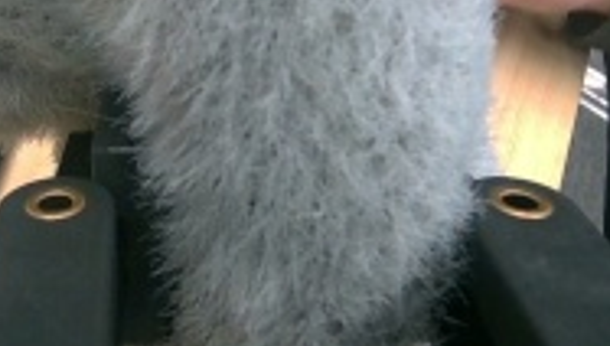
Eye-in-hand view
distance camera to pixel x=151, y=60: 7.2 cm.
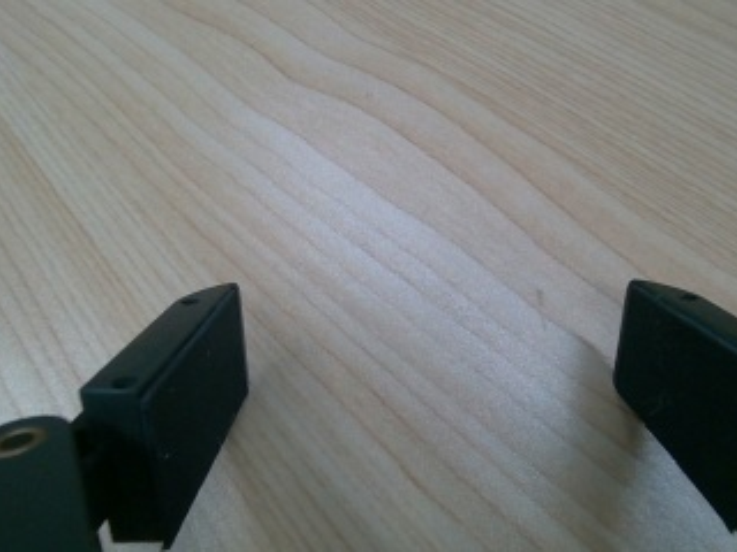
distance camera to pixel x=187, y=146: 13.7 cm.
